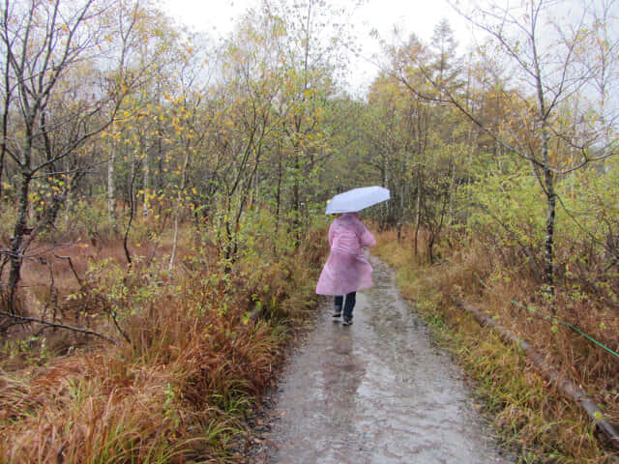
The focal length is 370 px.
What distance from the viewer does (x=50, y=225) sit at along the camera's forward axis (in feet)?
19.5

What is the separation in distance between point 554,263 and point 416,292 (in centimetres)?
343

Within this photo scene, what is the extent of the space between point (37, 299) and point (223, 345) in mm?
3694

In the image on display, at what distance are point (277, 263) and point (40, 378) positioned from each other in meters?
4.18

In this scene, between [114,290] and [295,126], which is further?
[295,126]

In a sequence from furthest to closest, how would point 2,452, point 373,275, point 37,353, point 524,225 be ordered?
1. point 373,275
2. point 524,225
3. point 37,353
4. point 2,452

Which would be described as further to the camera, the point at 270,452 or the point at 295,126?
the point at 295,126

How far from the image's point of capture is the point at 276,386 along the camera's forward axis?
399cm

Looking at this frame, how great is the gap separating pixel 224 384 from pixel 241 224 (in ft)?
7.59

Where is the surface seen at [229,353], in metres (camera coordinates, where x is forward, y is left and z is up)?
(3.68, 0.80, -1.22)

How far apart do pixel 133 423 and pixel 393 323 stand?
4.64m

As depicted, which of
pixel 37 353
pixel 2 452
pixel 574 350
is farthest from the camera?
pixel 37 353

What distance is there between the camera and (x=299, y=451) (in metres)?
2.86

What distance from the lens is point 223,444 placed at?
9.24ft

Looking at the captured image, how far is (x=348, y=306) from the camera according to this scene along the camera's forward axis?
6129mm

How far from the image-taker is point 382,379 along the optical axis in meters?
4.11

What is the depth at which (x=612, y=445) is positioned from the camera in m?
2.55

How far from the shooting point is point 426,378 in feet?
13.6

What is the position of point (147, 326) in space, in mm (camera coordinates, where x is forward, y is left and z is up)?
(3484, 1545, -899)

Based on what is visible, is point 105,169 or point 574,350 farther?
point 105,169

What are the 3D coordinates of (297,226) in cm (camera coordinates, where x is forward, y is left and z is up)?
(872, 29, 13)

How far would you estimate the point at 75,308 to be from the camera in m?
5.07

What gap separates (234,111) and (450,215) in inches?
264
